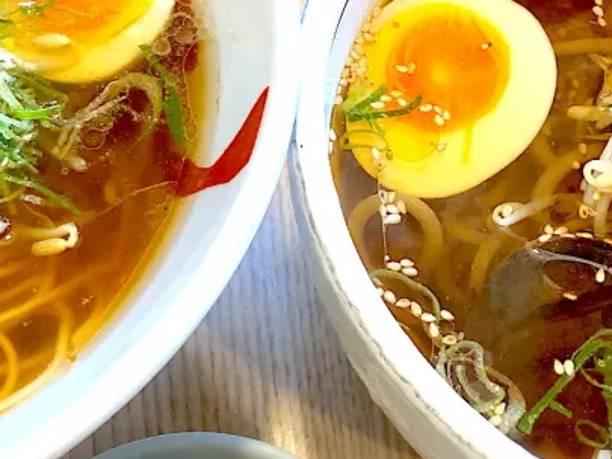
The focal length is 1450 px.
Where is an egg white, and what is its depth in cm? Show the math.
Location: (472, 138)
Edge pixels: (398, 192), (517, 3)
Size in the image = √((517 - 398)² + (192 - 3)²) = 223 px
Real size ≈ 5.2 cm
Depth = focal length × real size / size in the image = 1450 × 5.2 / 223 = 33.8 cm
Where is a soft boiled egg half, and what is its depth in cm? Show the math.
Location: (448, 89)
Edge pixels: (375, 177), (517, 3)
Size in the image = √((517 - 375)² + (177 - 3)²) = 225 px
Real size ≈ 5.2 cm
Depth = focal length × real size / size in the image = 1450 × 5.2 / 225 = 33.5 cm
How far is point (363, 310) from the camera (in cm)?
27.3
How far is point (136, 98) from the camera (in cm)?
33.1
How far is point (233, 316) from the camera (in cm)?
34.1
